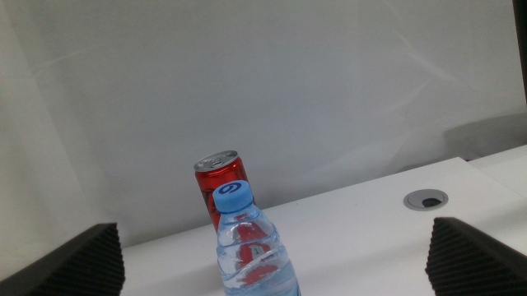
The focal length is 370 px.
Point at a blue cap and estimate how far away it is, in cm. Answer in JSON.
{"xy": [233, 193], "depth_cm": 29.5}
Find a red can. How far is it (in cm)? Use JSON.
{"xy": [218, 168], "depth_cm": 41.5}
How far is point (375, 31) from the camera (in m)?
0.578
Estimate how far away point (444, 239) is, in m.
0.109
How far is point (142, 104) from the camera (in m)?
0.570
